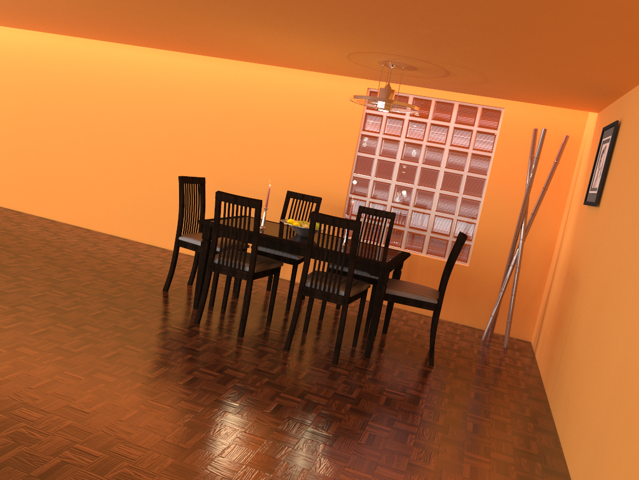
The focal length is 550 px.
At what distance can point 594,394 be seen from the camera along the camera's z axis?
7.26 ft

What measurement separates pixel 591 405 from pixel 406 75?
228cm

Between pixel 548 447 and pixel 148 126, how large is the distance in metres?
4.19

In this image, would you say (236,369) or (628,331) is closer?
(628,331)

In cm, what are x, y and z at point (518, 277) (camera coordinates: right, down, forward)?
(143, 27, 399)

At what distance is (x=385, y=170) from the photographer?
454cm

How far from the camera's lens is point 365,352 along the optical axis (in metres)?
3.24

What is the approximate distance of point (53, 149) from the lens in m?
5.44

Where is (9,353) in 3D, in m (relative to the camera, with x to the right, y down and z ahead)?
(-1.36, 0.50, 2.44)

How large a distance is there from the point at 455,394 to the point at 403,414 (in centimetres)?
49

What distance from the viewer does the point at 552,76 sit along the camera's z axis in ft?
9.33

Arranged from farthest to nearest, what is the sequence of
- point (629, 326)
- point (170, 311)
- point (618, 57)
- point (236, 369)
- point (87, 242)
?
point (87, 242)
point (170, 311)
point (236, 369)
point (618, 57)
point (629, 326)

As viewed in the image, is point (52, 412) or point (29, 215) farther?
point (29, 215)

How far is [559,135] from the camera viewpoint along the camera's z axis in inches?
162

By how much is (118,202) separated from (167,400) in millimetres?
3418

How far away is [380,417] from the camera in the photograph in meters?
2.50

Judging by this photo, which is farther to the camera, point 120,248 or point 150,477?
point 120,248

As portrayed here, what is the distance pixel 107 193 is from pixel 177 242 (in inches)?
76.0

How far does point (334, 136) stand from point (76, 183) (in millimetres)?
2631

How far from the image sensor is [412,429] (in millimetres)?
2438

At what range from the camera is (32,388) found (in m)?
2.17

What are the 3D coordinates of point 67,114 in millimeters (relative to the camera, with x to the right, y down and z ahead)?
(-2439, -1212, 5360)

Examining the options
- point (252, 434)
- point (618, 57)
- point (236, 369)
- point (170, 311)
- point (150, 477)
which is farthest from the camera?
point (170, 311)
